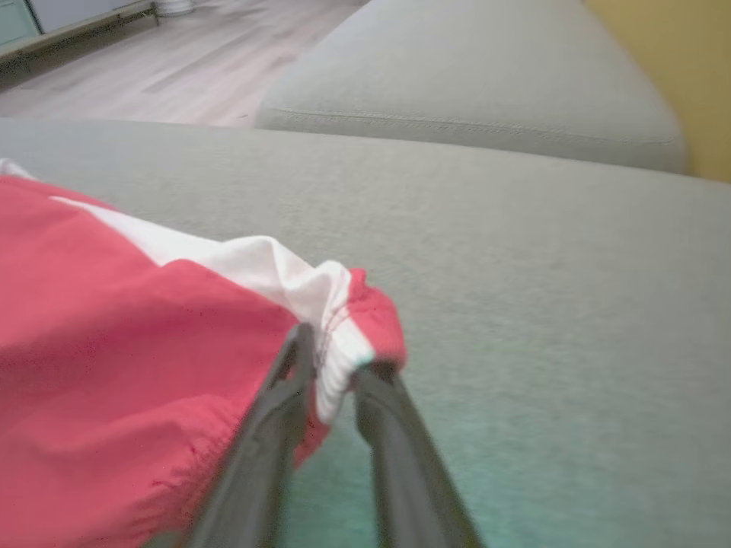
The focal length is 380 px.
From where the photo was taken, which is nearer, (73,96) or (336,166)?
(336,166)

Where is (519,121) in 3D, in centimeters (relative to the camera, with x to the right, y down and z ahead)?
(17.5, -17.4, 45.9)

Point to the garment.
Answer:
(30, 320)

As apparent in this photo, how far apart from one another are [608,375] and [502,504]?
74 millimetres

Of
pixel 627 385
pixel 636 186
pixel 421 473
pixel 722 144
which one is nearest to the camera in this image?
pixel 421 473

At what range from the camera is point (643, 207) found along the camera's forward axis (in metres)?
0.26

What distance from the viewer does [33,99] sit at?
5.084ft

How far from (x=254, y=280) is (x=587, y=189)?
25.1cm

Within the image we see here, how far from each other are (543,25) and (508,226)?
0.64m

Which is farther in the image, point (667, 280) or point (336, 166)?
point (336, 166)

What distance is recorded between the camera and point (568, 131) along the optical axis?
452 mm

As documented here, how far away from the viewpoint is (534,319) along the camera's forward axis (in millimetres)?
180

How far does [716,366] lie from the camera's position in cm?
16.8

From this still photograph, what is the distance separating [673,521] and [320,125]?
49.0 centimetres

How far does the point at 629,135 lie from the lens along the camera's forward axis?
45.1cm

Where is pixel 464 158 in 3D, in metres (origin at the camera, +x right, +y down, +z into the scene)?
(0.076, -0.089, 0.307)

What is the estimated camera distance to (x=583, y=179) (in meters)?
0.29

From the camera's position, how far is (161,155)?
297 millimetres
